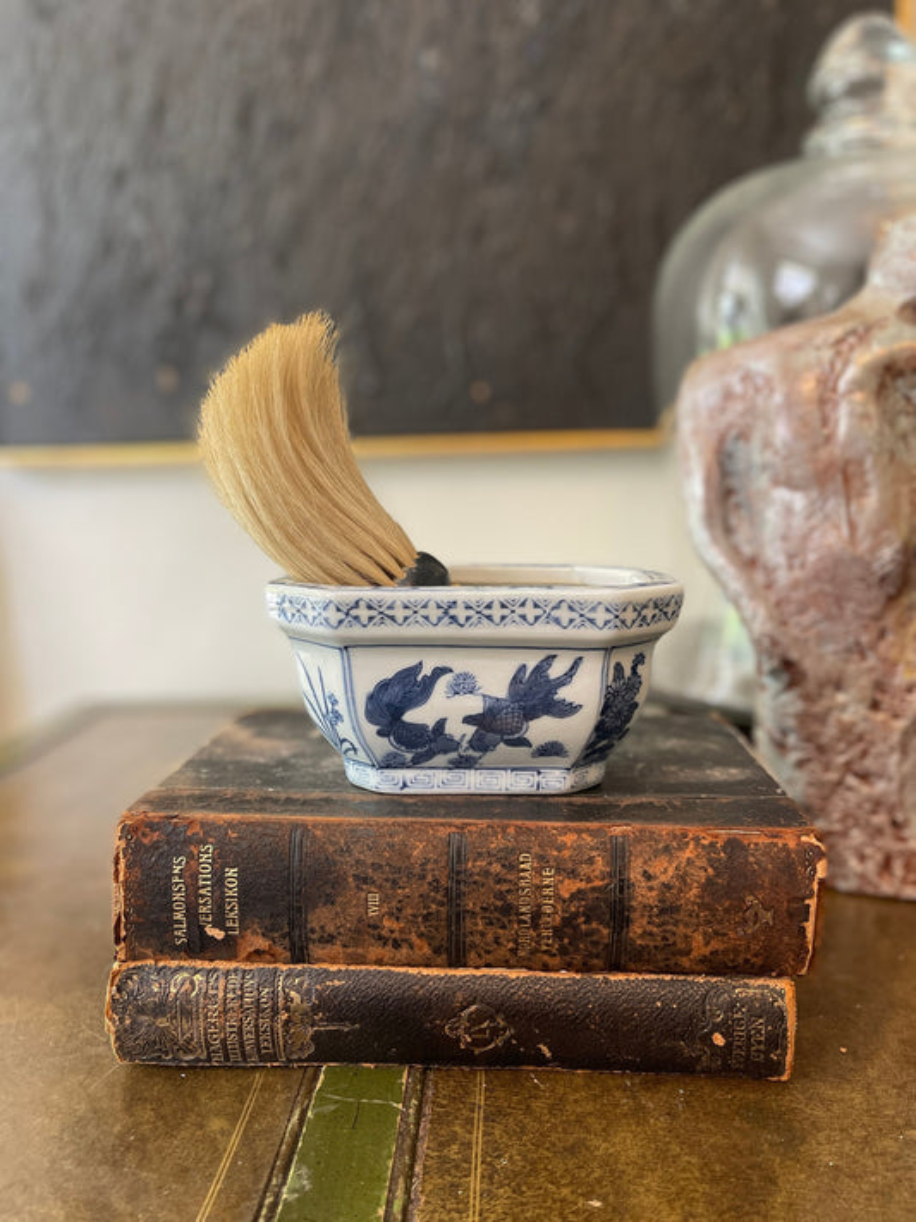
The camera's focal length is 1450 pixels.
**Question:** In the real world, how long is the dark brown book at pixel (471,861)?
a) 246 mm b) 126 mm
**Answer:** a

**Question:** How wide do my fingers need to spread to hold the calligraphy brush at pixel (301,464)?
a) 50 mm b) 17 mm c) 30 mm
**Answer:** a

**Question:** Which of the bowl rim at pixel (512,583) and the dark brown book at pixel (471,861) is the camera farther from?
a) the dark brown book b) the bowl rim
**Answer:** b

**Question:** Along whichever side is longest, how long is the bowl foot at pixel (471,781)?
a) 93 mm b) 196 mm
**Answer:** a

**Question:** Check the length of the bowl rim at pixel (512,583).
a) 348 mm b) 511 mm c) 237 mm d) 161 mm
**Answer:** d

